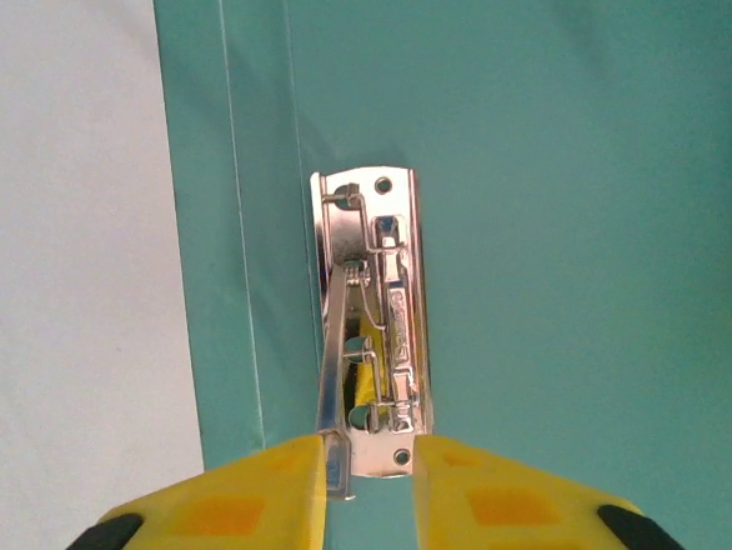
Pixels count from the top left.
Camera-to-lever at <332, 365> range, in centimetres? 15 cm
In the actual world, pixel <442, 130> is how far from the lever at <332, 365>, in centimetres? 8 cm
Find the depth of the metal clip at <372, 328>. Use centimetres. 15 cm
